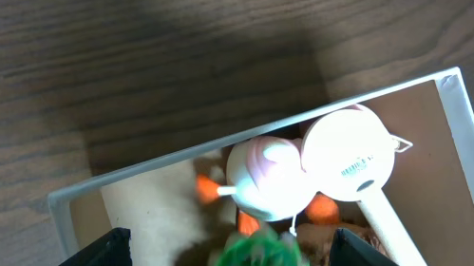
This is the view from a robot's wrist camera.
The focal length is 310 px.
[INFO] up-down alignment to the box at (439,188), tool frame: Down by 3cm.
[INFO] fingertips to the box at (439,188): 14cm.
